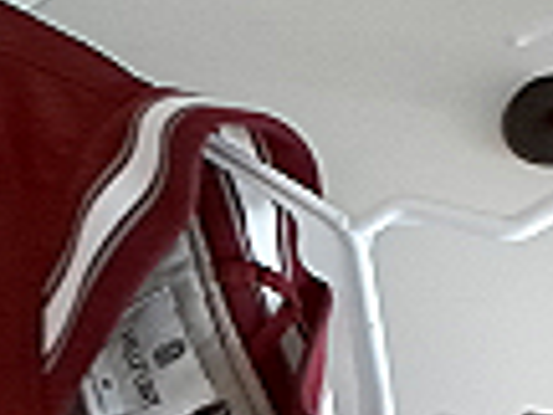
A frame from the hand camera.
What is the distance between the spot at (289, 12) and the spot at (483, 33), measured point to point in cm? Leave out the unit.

10.7

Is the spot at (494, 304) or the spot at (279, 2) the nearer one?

spot at (494, 304)

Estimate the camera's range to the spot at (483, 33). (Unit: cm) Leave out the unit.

24.7

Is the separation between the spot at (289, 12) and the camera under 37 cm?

Yes.

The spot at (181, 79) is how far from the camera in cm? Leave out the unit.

27.2

